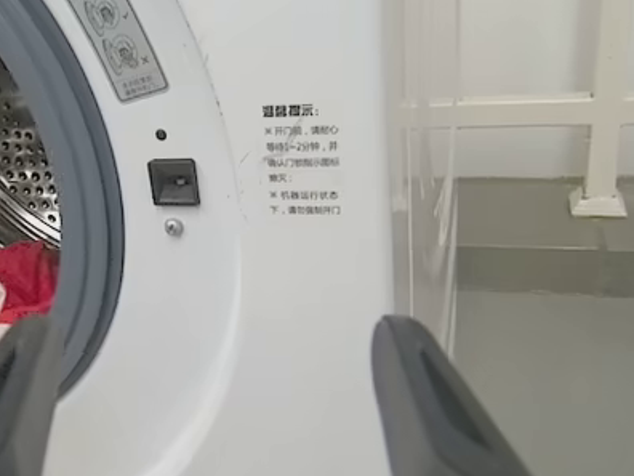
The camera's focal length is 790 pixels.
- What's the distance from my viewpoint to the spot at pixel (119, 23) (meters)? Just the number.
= 0.302
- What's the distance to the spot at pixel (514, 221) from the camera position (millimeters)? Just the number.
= 1071
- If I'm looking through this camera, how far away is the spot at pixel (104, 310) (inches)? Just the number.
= 14.7
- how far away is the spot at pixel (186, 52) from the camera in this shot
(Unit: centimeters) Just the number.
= 30.0
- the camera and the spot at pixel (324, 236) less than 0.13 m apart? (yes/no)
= no
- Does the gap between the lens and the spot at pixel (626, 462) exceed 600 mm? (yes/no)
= yes
